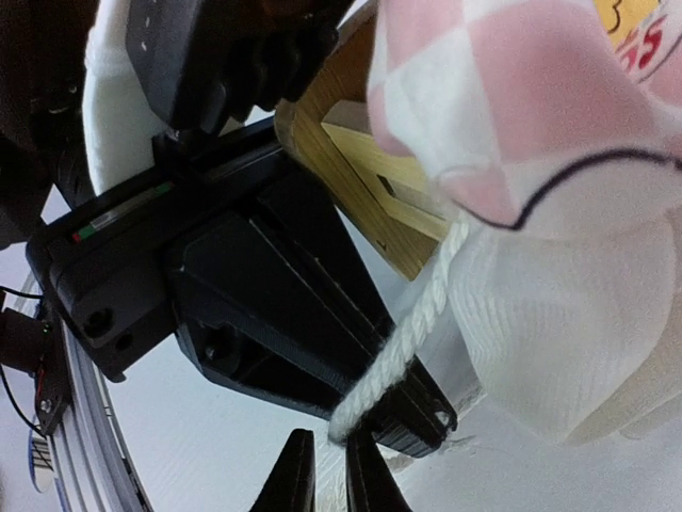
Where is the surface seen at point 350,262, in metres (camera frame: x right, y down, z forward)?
(0.004, 0.002, 0.091)

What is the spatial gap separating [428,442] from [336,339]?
35 millimetres

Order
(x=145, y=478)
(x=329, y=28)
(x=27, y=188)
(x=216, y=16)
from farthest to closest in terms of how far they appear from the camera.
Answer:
1. (x=145, y=478)
2. (x=27, y=188)
3. (x=329, y=28)
4. (x=216, y=16)

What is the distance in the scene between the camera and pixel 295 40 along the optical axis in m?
0.062

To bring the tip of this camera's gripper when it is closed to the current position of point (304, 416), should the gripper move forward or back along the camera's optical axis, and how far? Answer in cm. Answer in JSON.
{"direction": "forward", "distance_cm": 7.5}

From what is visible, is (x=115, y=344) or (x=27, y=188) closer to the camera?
(x=115, y=344)

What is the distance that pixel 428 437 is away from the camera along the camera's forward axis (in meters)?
0.080

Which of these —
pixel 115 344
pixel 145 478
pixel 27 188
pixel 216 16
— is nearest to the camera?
pixel 216 16

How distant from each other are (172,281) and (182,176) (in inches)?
1.15

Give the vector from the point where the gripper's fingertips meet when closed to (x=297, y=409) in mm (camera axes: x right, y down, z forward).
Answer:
(-10, -6, 10)

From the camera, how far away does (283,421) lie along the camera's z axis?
17.2 cm

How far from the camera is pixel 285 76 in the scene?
68mm

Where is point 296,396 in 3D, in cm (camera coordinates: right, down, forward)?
(-1.1, 4.1, 10.1)

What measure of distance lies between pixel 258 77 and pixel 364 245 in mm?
137

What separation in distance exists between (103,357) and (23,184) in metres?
0.101

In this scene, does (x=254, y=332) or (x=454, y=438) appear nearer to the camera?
(x=254, y=332)

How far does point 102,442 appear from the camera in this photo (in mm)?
234

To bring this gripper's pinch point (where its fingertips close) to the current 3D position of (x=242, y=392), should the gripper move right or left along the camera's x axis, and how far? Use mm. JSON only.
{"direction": "left", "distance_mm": 29}

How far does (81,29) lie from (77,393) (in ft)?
1.020

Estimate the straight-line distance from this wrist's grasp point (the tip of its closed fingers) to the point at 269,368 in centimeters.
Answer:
3.0

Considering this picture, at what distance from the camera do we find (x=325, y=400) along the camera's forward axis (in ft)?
0.323

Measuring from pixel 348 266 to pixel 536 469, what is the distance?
4.35 inches

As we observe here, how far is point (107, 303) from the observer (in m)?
0.070

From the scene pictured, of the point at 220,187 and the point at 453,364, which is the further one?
the point at 453,364

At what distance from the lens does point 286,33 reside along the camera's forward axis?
0.194 feet

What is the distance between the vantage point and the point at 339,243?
0.093 metres

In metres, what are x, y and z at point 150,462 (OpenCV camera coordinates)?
(-0.126, 0.142, 0.205)
